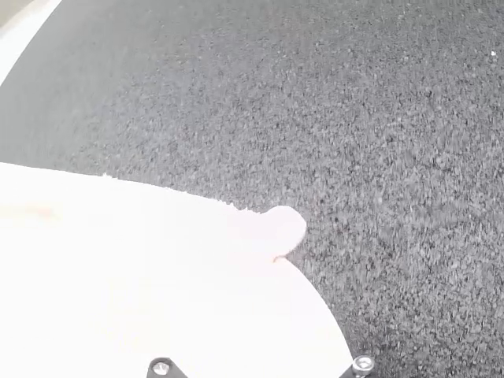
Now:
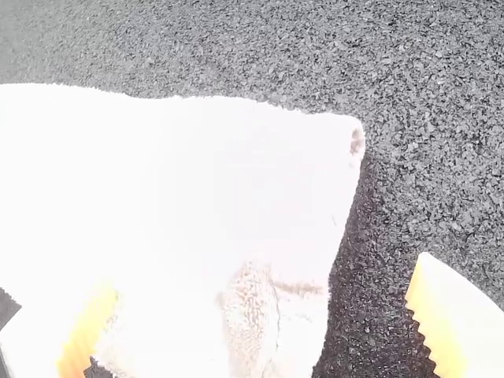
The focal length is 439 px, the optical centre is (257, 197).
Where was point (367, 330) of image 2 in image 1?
out of view
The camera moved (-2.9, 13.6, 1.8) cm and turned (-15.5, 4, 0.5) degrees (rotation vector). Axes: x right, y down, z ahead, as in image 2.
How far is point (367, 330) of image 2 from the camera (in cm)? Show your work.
In image 1: out of view, so can't triangulate
Depth by eye: about 11.4 cm
